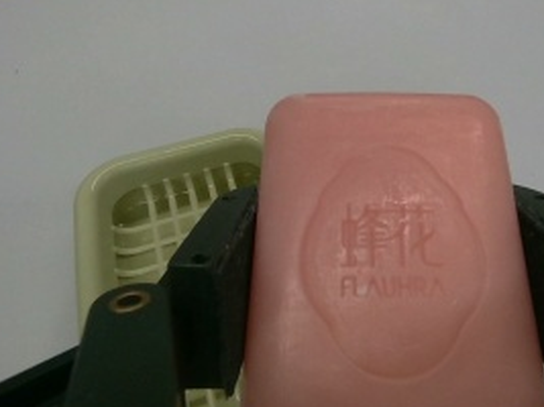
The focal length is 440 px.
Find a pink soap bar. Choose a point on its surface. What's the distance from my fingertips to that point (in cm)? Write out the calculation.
Where the fingertips would meet: pixel (374, 216), depth ≈ 11.2 cm
Pink soap bar: pixel (392, 338), depth ≈ 6.5 cm
Ahead = object depth − fingertip depth = 6.5 − 11.2 = -4.7 cm
Right of the fingertips ≈ -0.2 cm
Down from the fingertips ≈ 1.5 cm
Straight-line distance = √(ahead² + right² + down²) = √((-4.7)² + (-0.2)² + 1.5²) = 4.9 cm
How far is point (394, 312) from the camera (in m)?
0.066
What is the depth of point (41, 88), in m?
0.244
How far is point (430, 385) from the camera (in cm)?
6.3
